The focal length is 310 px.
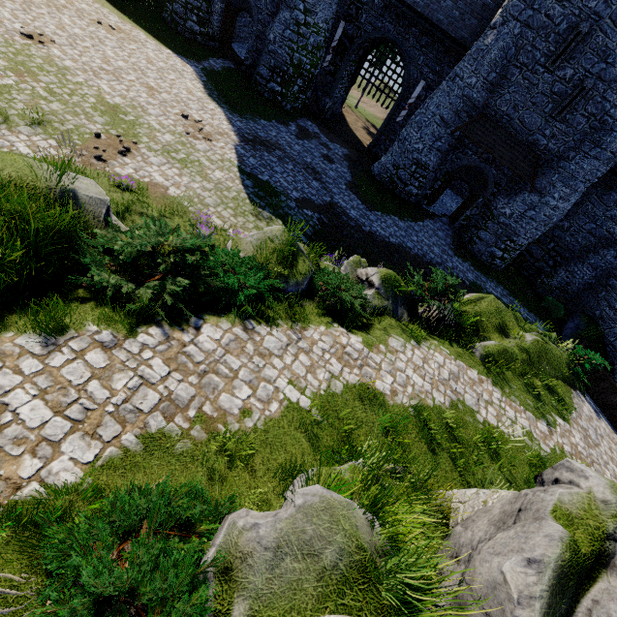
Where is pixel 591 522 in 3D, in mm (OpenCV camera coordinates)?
(3060, 2318, 3354)

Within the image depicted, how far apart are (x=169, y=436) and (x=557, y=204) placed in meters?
24.7

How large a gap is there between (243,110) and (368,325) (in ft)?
57.9

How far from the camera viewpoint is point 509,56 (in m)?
17.3

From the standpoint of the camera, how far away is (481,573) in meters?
3.26

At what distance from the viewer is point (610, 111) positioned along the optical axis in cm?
1689

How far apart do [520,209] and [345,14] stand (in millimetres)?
18177

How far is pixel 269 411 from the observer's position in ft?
19.1

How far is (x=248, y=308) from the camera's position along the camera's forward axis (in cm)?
676

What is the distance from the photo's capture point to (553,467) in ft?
14.0

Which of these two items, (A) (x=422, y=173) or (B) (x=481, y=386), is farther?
(A) (x=422, y=173)

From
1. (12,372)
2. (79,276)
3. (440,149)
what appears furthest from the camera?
(440,149)

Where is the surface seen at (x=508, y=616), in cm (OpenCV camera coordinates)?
(189, 292, 294)

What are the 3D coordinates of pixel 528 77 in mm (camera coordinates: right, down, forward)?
(12346, -12990, 17454)

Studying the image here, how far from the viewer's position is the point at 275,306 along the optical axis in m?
7.31

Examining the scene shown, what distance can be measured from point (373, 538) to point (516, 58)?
78.7 ft

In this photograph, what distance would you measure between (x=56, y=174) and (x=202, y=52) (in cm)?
2280

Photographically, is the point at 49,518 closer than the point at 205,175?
Yes

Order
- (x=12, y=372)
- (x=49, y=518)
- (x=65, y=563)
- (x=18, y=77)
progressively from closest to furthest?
(x=65, y=563) < (x=49, y=518) < (x=12, y=372) < (x=18, y=77)

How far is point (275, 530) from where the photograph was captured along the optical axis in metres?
3.60

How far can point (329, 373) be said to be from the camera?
23.9ft

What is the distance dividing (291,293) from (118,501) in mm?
5731
